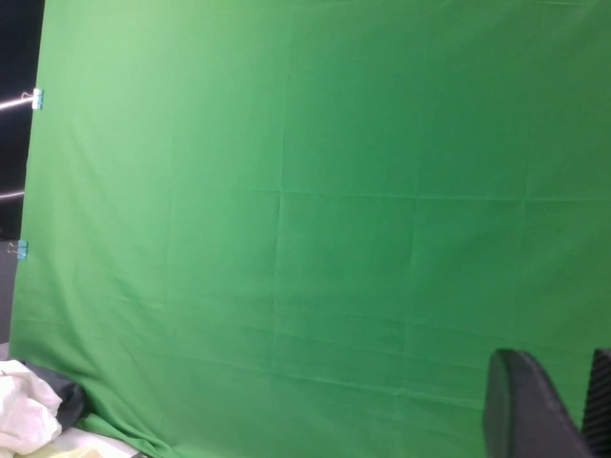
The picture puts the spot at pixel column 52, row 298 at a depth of 0.977 m.
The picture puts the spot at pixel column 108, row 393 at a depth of 0.934 m.
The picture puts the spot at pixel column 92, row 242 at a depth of 0.928 m.
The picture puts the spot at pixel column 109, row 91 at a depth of 0.884 m.
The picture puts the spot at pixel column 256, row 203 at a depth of 0.786 m.
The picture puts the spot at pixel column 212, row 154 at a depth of 0.812 m.
